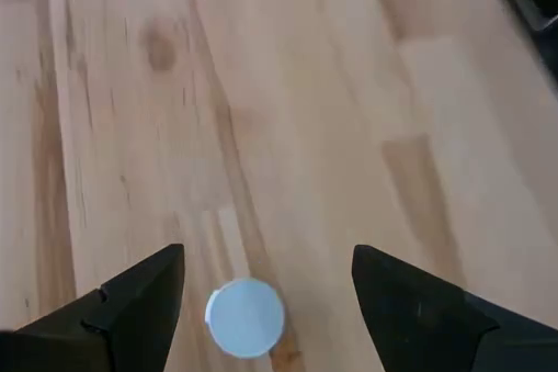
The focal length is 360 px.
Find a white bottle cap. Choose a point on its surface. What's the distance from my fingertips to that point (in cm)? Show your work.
Where the fingertips would meet: at (276, 262), depth ≈ 11.0 cm
White bottle cap: at (246, 318), depth ≈ 12.3 cm
Ahead = object depth - fingertip depth = 12.3 - 11.0 = 1.3 cm
Right of the fingertips ≈ -0.9 cm
Down from the fingertips ≈ 2.2 cm
Straight-line distance = √(ahead² + right² + down²) = √(1.3² + (-0.9)² + 2.2²) = 2.7 cm
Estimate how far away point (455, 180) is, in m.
0.215
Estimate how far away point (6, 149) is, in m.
0.203
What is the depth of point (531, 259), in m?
0.201
